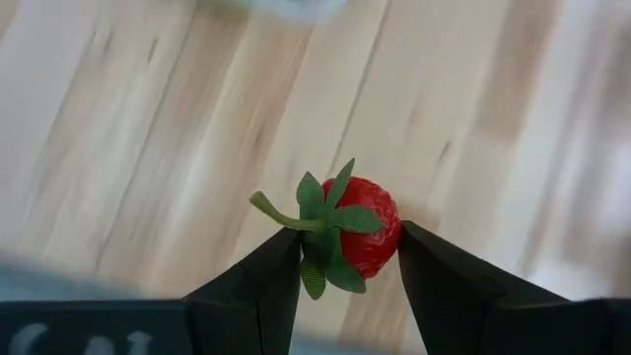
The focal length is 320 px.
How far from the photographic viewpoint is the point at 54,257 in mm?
195

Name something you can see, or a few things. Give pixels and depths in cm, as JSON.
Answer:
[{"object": "red strawberry", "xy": [360, 230], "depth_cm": 9.0}]

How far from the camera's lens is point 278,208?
0.214 m

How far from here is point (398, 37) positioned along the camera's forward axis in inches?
8.93

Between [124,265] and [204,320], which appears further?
[124,265]

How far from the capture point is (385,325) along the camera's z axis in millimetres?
223

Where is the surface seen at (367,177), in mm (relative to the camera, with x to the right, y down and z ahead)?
(34, -2, 223)

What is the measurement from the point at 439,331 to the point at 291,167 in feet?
0.504

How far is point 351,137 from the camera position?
0.222m

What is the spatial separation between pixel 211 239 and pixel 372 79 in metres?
0.154

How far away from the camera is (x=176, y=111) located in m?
0.206

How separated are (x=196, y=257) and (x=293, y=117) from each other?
0.112 metres

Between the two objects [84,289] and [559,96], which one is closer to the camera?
[84,289]

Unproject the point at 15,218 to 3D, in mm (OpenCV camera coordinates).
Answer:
(-185, 23, 192)

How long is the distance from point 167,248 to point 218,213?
0.039m

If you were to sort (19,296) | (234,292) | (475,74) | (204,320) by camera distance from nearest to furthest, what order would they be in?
(204,320) → (234,292) → (19,296) → (475,74)

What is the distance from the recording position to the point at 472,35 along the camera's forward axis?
23.5 cm

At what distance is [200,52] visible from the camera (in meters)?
0.208
